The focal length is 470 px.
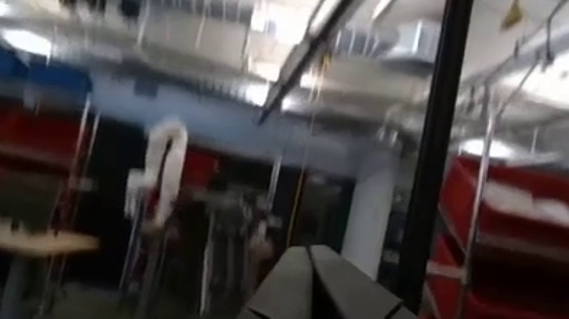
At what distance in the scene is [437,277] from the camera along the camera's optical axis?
1705 mm

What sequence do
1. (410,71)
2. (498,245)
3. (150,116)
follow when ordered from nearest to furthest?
(498,245) → (410,71) → (150,116)

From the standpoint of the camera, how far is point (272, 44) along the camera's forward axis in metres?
3.990

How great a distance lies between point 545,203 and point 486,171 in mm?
260

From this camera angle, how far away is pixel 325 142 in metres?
4.583

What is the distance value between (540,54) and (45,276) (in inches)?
135.90

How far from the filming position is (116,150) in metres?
3.589

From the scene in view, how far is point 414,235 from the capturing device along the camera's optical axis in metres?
0.762

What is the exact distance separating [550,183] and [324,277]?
211.5cm

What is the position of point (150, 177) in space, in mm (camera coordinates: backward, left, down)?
(-2743, 797, 109)

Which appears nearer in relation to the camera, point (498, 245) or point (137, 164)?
point (498, 245)

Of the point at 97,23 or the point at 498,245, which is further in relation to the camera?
the point at 97,23

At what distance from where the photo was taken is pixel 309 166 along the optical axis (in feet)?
14.890

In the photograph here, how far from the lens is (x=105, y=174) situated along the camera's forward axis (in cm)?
353.7

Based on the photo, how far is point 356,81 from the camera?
441.2 cm

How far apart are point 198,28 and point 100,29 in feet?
2.788

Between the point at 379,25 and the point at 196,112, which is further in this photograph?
the point at 196,112

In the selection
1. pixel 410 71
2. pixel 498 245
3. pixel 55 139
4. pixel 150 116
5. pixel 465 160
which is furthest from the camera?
pixel 150 116

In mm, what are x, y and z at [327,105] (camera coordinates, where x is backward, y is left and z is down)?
(-4606, -405, -518)

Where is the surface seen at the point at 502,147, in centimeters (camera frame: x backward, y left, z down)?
(-413.1, -186.6, -10.0)

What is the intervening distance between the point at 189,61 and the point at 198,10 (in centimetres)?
69.9

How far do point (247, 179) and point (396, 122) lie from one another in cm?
156.2

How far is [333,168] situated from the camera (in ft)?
14.988
